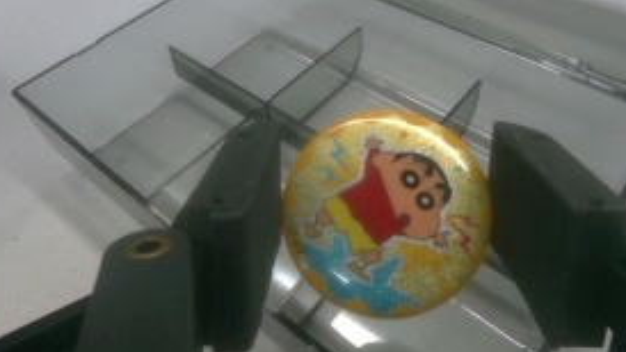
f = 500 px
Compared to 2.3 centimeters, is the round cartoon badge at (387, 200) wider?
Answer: Yes
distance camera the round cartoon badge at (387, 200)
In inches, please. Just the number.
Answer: 3.3
